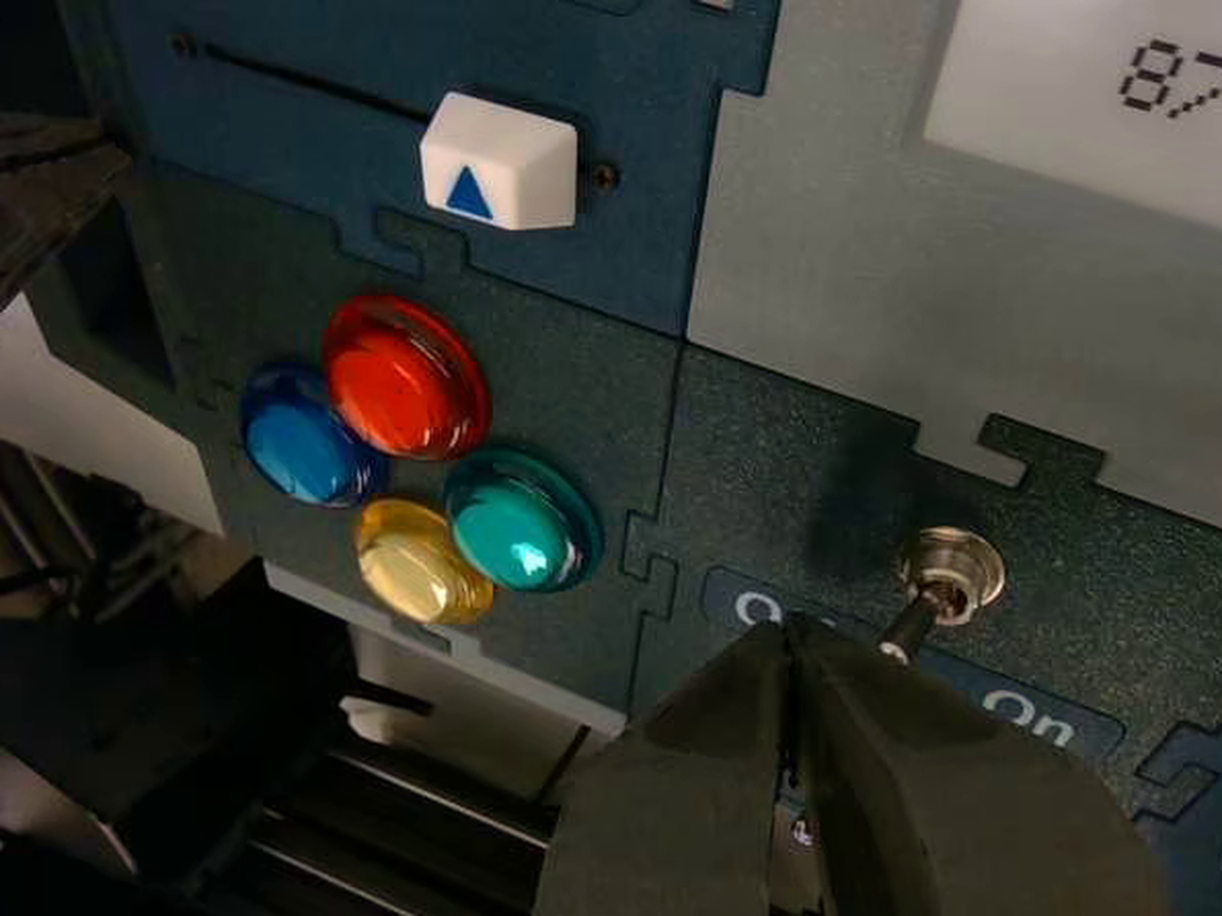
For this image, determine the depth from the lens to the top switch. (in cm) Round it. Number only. 11
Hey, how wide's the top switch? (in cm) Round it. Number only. 2
